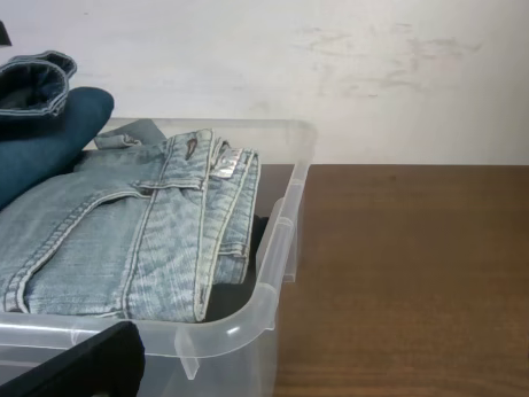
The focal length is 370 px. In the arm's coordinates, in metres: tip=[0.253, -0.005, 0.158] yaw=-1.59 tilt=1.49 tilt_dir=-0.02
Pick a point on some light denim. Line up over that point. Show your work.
Light denim: pixel (114, 244)
Spot straight below the gripper: below the picture
Gap right in the picture ≈ -0.125 m
Gap up in the picture ≈ 0.119 m
Picture right, in the arm's axes = (cos(yaw), sin(yaw)) = (cos(-1.59), sin(-1.59)) = (-0.019, -1.000)
Picture up, in the arm's axes = (-sin(yaw), cos(yaw)) = (1.000, -0.019)
Move = gap right * picture right + gap up * picture up = -0.125 * (-0.019, -1.000) + 0.119 * (1.000, -0.019) = (0.121, 0.123) m
Goal = tip + move = (0.253, -0.005) + (0.121, 0.123) = (0.374, 0.118) m
Distance to move = sqrt(0.121^2 + 0.123^2) = 0.173 m
Already lined up (within 0.02 m)? 0.173 >= 0.02, so no
